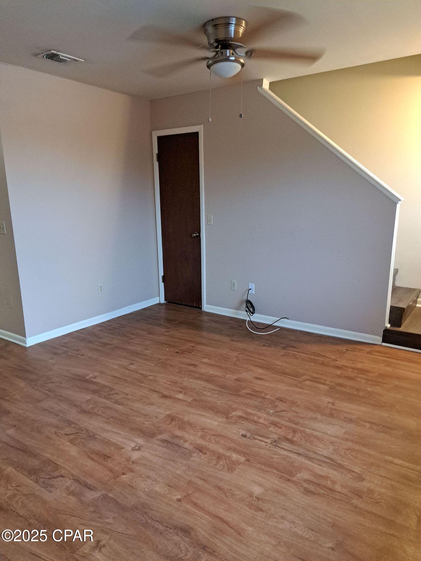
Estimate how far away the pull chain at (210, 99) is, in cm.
270.7
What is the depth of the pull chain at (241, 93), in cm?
259.2
